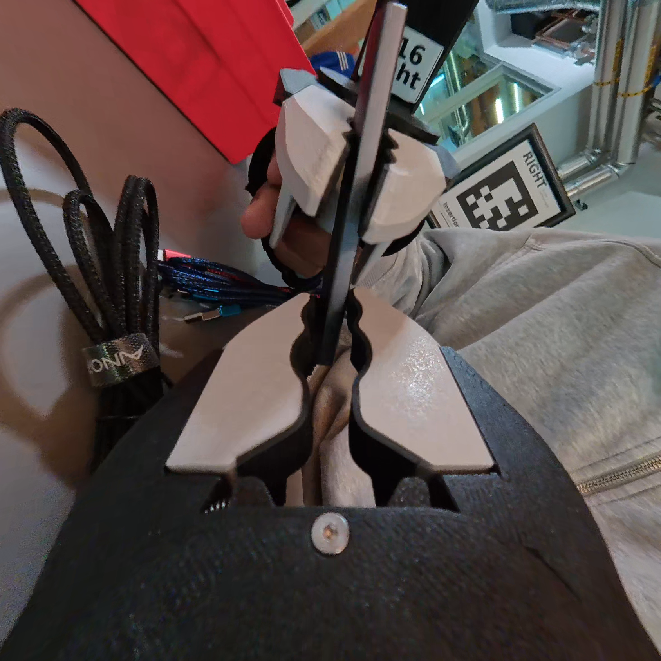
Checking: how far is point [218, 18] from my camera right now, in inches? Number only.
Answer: 7.7
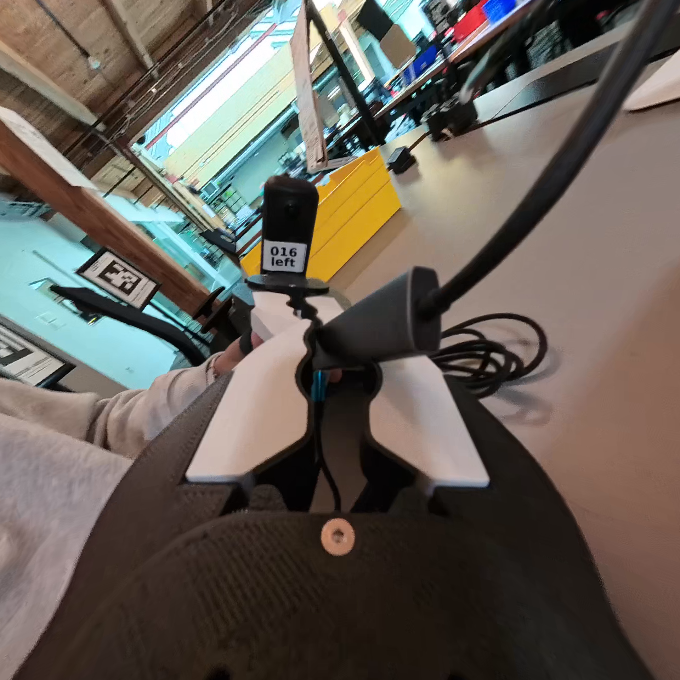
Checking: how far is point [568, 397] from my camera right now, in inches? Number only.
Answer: 5.9
